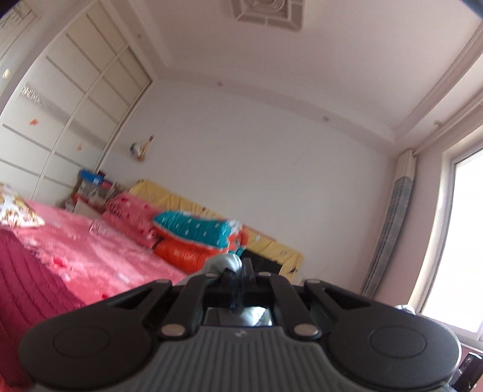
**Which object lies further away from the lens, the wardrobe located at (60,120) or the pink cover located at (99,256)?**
wardrobe

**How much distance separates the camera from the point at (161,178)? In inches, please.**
94.6

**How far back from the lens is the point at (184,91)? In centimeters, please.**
259.9

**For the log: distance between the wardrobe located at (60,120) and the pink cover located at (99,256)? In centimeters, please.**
184.7

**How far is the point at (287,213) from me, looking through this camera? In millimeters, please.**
2149

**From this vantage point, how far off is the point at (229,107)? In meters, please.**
2.455

